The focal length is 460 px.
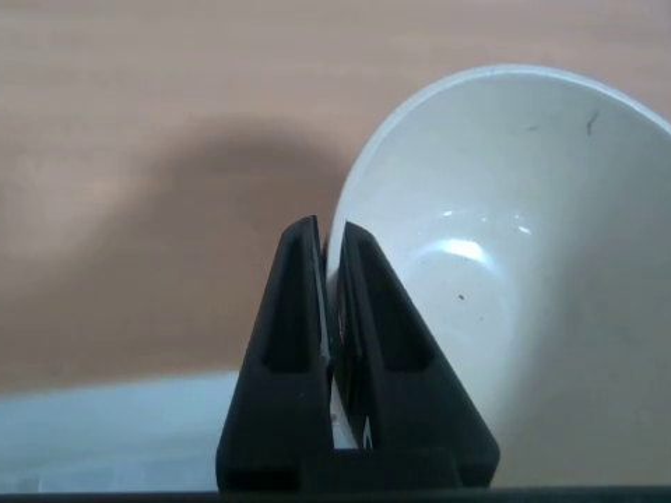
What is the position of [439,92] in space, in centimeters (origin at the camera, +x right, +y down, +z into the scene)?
(3.0, -4.7, 13.8)

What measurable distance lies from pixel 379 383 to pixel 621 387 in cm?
12.9

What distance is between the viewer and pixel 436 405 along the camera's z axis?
73 millimetres

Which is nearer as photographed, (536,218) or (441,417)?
(441,417)

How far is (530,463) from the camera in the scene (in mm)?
158

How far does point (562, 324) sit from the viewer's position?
180 mm

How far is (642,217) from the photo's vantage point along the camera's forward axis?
17.2cm

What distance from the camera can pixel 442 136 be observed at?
154 mm

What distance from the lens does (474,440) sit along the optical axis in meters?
0.067

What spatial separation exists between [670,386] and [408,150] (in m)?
0.115

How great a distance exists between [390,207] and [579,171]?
71 millimetres

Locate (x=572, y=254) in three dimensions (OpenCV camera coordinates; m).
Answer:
(0.090, 0.001, 0.183)

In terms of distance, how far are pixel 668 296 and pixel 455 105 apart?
10.1 cm

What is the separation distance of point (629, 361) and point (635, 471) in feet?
0.124

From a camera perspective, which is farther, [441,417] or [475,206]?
[475,206]

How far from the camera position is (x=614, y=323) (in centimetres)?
17.4

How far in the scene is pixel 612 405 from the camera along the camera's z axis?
0.532 ft

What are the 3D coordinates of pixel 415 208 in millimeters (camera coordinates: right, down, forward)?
(28, -15, 168)

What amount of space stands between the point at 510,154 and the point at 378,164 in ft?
0.191

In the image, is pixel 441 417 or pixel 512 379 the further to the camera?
pixel 512 379

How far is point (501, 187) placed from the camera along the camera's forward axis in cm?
17.6
